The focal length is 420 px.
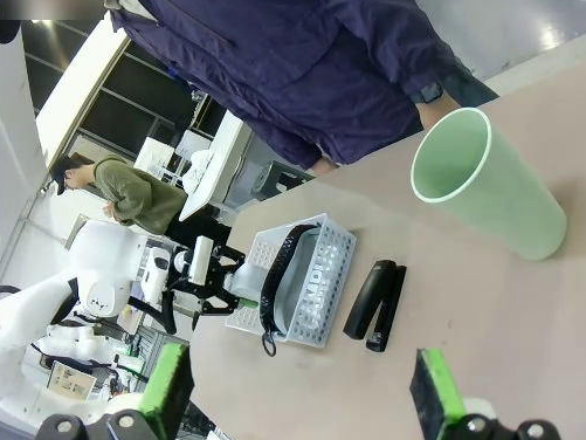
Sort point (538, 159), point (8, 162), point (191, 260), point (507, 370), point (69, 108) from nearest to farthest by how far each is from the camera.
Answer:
point (507, 370), point (538, 159), point (191, 260), point (8, 162), point (69, 108)

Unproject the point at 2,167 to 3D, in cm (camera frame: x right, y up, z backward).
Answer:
(-311.8, 57.5, -378.5)

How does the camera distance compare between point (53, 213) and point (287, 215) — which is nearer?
point (287, 215)

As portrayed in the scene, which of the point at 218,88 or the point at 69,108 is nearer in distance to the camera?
the point at 218,88

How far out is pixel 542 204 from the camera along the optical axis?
0.327 metres

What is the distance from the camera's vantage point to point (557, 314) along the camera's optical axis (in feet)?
1.091

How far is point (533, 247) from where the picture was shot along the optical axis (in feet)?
1.162

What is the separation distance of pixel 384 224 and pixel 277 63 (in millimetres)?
323

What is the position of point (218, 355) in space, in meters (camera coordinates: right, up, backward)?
(-0.187, -0.340, -1.015)

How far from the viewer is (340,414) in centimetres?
53.2

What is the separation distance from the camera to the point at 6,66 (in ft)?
9.266

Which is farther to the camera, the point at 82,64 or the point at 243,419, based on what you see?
the point at 82,64

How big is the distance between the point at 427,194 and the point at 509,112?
254mm

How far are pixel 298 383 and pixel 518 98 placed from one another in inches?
21.26

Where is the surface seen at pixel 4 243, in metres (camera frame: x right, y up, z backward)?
(-3.858, -0.311, -4.730)

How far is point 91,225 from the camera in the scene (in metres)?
0.685

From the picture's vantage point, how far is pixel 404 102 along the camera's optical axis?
28.95 inches

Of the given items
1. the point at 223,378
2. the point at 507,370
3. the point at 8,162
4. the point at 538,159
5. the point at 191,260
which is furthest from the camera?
the point at 8,162

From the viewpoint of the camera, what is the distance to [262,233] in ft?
2.873

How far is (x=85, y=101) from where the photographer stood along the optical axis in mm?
5893

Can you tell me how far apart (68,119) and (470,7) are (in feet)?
18.842

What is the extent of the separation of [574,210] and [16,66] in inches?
161.37

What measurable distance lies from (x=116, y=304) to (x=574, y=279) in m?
0.644
